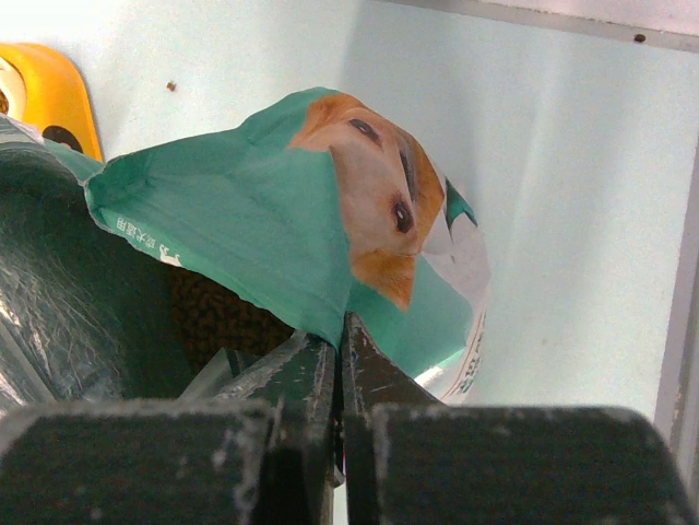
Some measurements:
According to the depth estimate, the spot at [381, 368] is 0.096 meters from the camera.
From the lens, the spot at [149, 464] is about 0.032 meters away.
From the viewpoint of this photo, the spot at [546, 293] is 0.452 meters away.
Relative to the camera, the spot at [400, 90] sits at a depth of 0.505 meters.
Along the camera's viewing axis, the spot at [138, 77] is 0.535 meters out.
